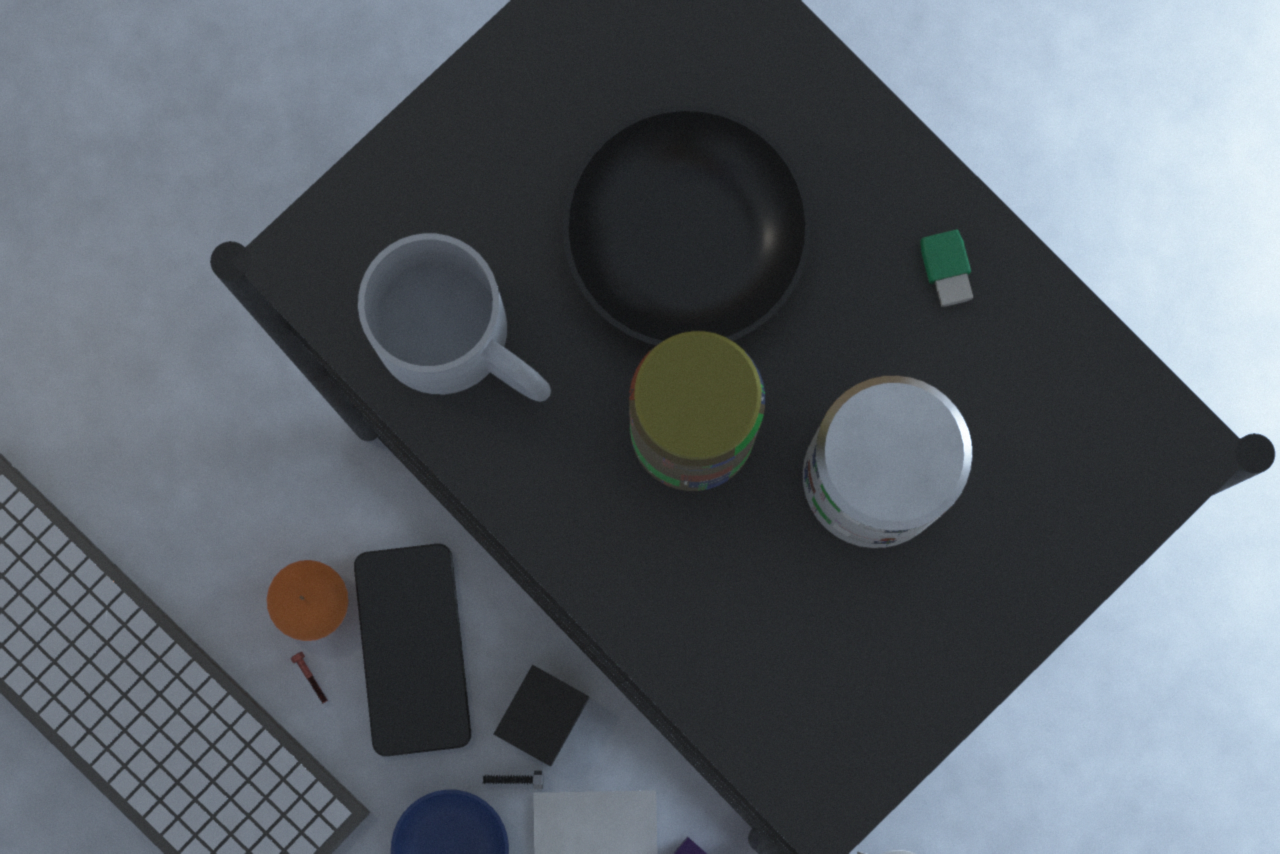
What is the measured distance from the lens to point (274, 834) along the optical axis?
1.99 meters

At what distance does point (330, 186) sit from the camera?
1.36 metres

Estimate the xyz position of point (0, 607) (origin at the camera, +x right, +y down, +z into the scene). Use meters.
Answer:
(-0.492, 0.139, 2.010)

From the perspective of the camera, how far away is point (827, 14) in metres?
2.08

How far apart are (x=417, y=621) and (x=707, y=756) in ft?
2.36

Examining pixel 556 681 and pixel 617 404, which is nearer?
pixel 617 404

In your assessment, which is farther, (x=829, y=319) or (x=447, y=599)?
(x=447, y=599)

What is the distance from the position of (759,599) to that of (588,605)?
8.8 centimetres

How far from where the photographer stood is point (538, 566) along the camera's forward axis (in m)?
1.34

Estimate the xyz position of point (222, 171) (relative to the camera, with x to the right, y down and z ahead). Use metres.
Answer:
(-0.330, -0.202, 2.068)

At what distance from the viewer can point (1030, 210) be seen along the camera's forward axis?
2.06 m

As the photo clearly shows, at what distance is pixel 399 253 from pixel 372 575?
757 millimetres

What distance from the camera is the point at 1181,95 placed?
2.08 m

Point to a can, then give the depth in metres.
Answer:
[886,461], 1.235 metres

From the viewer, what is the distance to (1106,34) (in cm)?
208.1

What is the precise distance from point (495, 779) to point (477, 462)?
70.1 centimetres

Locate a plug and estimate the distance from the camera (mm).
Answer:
(947, 266), 1347 mm

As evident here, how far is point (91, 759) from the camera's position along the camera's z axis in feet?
6.54
